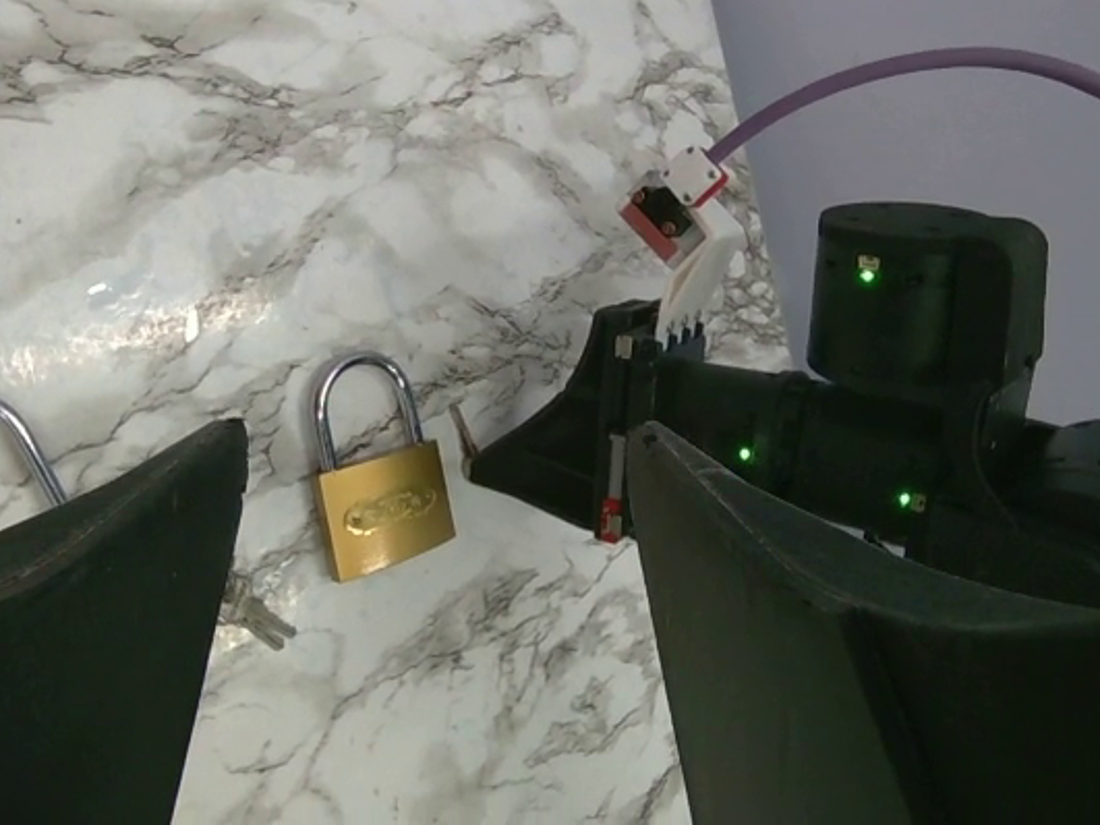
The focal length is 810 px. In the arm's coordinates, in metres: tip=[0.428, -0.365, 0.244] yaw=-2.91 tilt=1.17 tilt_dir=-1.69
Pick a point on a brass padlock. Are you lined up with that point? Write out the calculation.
Brass padlock: pixel (384, 508)
Going straight down, the gripper lands at: (105, 461)
Gap right in the image ~ 0.120 m
Gap up in the image ~ -0.020 m
Image right, in the arm's axes = (cos(yaw), sin(yaw)) = (cos(-2.91), sin(-2.91)) = (-0.973, -0.230)
Image up, in the arm's axes = (-sin(yaw), cos(yaw)) = (0.230, -0.973)
Move = gap right * image right + gap up * image up = 0.120 * (-0.973, -0.230) + (-0.020) * (0.230, -0.973) = (-0.121, -0.008) m
Goal = tip + move = (0.428, -0.365) + (-0.121, -0.008) = (0.307, -0.373) m
Length of the move = sqrt((-0.121)**2 + (-0.008)**2) = 0.121 m
Lined up (within 0.02 m)? 0.121 >= 0.02, so no
